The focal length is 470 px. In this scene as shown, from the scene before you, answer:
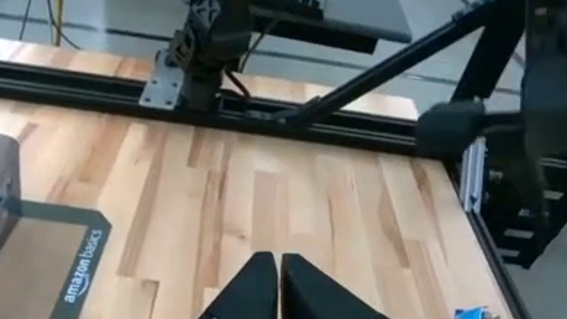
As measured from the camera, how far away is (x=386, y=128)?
2.420 feet

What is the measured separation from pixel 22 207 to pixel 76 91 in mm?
230

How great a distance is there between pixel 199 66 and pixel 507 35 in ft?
1.265

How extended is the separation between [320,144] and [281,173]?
4.00 inches

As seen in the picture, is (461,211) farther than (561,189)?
No

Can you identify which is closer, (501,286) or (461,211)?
(501,286)

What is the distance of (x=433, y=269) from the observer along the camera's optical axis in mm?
533

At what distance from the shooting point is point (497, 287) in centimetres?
53.0

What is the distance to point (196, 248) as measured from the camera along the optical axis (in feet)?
1.595

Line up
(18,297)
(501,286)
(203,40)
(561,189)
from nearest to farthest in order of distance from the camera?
(18,297) < (501,286) < (203,40) < (561,189)

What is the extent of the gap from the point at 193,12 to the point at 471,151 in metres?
0.405

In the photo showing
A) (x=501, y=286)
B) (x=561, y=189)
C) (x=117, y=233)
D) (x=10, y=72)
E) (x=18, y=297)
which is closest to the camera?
(x=18, y=297)

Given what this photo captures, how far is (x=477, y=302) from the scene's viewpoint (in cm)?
50.6

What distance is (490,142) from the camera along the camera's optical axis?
0.328 metres

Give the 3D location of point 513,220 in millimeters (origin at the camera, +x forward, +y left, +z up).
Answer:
(775, -358, -97)

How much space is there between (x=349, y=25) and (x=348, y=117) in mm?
276

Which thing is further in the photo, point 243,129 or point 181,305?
point 243,129

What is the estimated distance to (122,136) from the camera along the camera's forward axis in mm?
613

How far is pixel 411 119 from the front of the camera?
757 millimetres

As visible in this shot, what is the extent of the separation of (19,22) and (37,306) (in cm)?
283.1

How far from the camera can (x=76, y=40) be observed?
2.628 meters

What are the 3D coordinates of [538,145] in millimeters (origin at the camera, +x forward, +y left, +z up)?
(283, -143, 7)

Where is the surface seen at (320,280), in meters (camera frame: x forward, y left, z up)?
(0.090, -0.007, -0.023)
